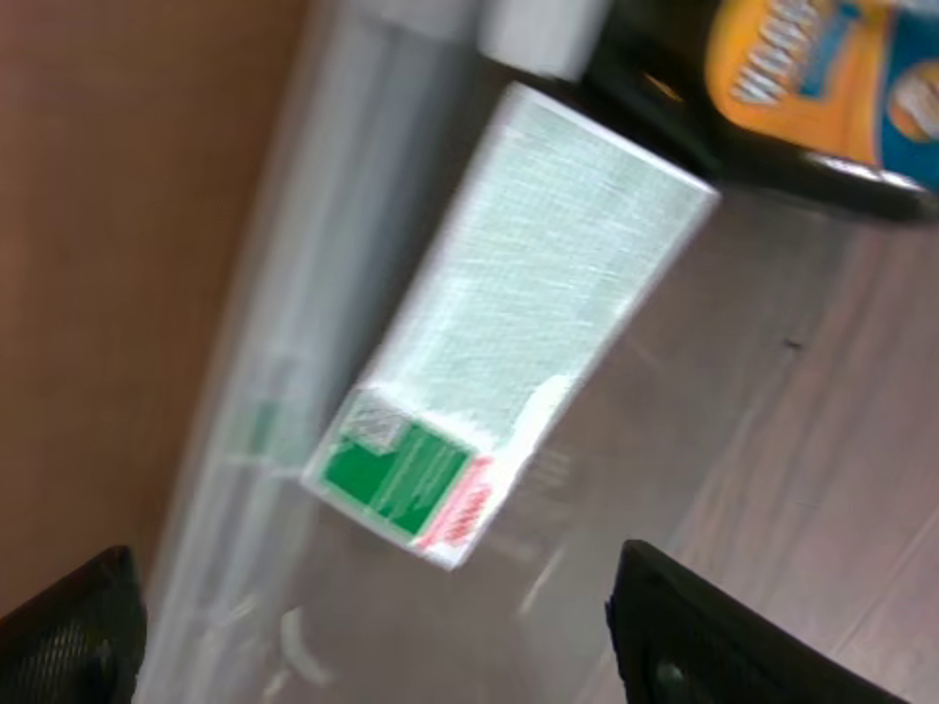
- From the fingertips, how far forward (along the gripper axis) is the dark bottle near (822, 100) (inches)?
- I'd say 2.6 inches.
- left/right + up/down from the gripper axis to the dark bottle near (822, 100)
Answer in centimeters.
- It's 9.0 centimeters to the right and 6.2 centimeters up in the gripper's frame.
